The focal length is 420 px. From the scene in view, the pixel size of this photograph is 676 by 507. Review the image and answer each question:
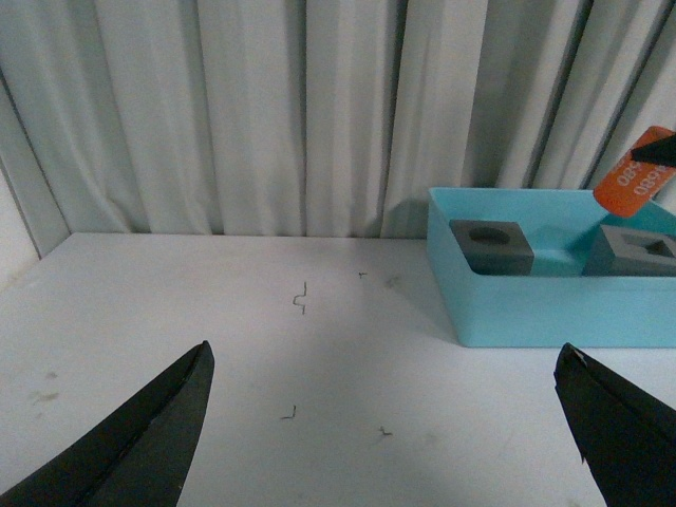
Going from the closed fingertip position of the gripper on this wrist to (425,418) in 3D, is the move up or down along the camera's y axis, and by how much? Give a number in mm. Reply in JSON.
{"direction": "down", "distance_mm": 128}

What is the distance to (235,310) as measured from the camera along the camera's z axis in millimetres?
530

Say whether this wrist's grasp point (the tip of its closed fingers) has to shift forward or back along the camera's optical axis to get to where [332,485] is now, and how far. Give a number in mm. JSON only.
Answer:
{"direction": "forward", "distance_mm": 237}

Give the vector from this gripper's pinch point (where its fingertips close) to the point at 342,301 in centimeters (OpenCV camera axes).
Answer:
(-0.3, 3.2, 44.4)

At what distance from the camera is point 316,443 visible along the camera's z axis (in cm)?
37.2

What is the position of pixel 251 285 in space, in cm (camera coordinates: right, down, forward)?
(-11.7, 3.5, 57.2)

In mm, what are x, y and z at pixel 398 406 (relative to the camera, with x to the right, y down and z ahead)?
(59, 141, 407)

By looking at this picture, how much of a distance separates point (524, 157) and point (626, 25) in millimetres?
187

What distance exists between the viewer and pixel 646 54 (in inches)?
21.38

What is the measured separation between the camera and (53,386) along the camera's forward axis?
423 mm

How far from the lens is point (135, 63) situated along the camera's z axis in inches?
20.80

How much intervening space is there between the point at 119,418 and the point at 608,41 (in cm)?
65.1

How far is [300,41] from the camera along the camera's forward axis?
0.528 m

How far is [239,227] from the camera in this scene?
680mm

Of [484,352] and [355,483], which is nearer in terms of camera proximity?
[355,483]

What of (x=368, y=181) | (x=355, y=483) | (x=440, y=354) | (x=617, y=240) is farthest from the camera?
(x=368, y=181)

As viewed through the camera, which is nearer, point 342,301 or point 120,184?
point 342,301

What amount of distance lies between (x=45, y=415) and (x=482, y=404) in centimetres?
41.6

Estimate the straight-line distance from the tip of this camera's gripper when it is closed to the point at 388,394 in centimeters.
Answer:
34.0

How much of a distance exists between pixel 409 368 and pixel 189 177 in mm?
420

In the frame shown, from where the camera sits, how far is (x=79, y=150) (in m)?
0.600

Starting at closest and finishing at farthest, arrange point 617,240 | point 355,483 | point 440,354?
1. point 355,483
2. point 440,354
3. point 617,240

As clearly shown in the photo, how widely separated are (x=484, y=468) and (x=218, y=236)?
51.0 cm

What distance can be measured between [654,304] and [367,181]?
0.382 m

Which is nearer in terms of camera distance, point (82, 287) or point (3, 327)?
point (3, 327)

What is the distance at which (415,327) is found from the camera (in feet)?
1.662

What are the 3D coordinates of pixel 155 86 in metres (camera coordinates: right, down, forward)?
(-0.237, -0.226, 0.545)
